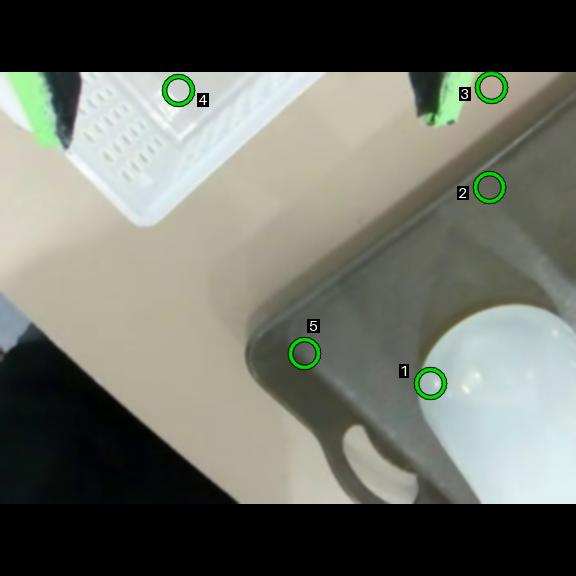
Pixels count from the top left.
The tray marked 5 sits 358 mm from the camera.
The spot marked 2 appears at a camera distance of 305 mm.
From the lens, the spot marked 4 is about 289 mm away.
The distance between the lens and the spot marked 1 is 336 mm.
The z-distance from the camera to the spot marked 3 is 283 mm.
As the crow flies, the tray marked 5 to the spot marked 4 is 170 mm.
